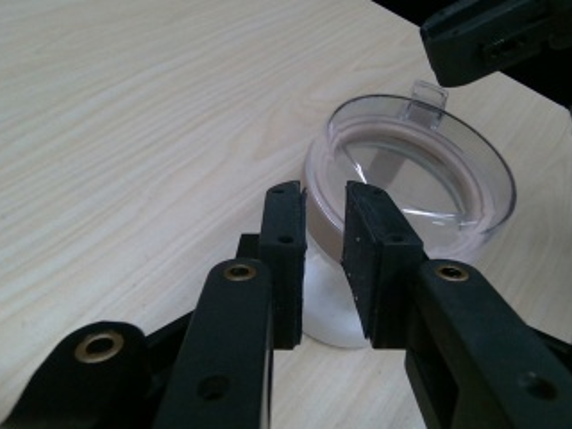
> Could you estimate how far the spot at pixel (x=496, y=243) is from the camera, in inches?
10.6
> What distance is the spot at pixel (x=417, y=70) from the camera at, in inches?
15.1
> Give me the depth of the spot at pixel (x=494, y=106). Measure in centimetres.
37.0
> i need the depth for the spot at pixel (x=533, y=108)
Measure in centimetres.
38.2
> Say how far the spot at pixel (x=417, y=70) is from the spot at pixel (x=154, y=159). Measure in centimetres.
27.4
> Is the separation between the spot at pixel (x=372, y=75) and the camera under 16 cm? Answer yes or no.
No
